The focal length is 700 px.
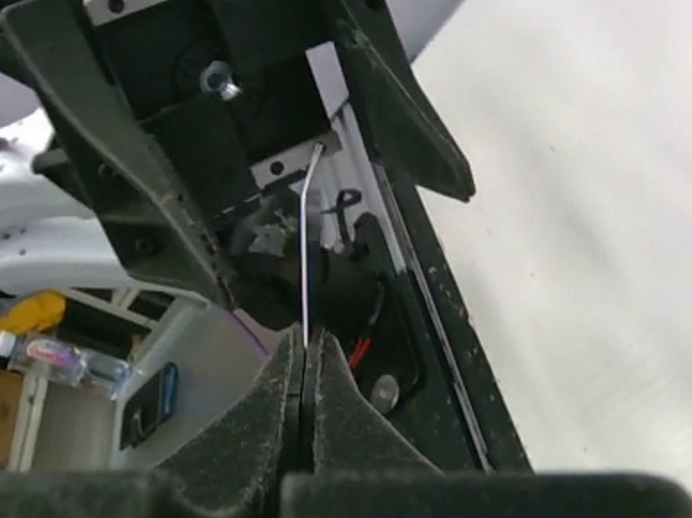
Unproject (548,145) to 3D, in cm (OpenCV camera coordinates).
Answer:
(13.7, -7.7, 47.7)

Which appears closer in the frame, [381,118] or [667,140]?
[381,118]

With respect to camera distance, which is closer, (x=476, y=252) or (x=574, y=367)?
(x=574, y=367)

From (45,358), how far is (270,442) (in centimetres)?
96.2

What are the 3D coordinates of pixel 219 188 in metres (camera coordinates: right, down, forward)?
(-0.048, -0.027, 0.267)

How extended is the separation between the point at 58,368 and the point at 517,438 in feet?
2.50

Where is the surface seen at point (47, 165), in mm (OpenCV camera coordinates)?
(-166, -52, 386)

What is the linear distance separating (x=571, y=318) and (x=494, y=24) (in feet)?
0.99

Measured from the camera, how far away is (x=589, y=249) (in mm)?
411

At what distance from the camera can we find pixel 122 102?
8.76 inches

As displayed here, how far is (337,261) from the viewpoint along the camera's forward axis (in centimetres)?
54.2

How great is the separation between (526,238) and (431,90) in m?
0.23

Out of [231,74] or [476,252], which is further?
[476,252]

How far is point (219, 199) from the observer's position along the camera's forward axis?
0.879 feet

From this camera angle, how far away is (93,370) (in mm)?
1001

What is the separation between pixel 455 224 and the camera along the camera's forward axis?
20.74 inches

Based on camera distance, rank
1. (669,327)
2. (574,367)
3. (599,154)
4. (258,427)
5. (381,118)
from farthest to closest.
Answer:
1. (599,154)
2. (574,367)
3. (669,327)
4. (381,118)
5. (258,427)

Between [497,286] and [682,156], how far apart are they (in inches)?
5.38

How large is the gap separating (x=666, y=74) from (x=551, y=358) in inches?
7.19

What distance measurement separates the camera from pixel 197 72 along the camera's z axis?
0.26m

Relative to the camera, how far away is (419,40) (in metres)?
0.73

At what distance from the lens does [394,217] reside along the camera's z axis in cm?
59.9

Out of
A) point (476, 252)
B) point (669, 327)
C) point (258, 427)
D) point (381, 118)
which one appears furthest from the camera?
point (476, 252)
